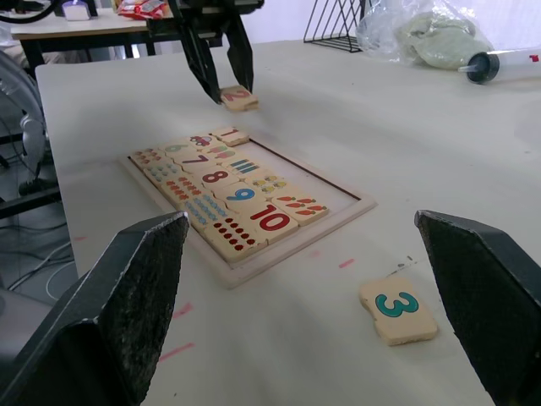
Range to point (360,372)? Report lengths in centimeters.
14
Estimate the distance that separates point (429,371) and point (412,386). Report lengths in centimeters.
1
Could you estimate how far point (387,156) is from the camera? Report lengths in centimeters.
31
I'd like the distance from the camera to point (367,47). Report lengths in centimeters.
70
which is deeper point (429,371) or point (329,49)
point (329,49)
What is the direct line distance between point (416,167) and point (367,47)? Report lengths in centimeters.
52
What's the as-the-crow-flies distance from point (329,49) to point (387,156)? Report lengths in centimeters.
56
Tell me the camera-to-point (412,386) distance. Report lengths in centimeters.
13
